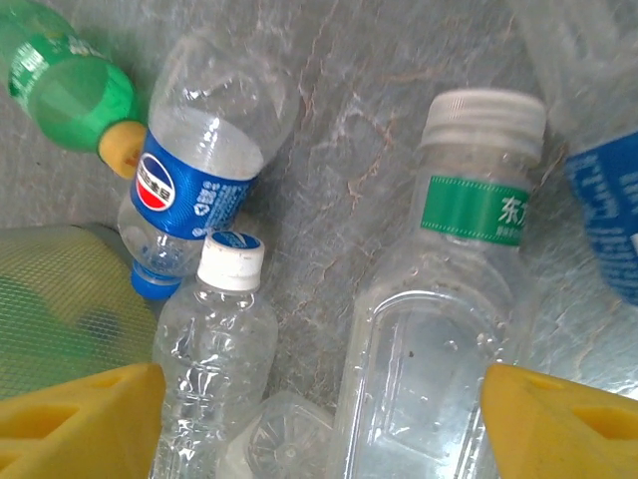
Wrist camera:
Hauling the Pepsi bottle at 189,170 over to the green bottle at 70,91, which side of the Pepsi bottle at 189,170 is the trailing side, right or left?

right

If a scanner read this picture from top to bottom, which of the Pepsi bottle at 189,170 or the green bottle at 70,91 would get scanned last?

the Pepsi bottle

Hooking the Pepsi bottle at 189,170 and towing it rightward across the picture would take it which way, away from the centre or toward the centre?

toward the centre

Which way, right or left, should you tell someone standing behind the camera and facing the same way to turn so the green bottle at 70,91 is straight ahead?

left

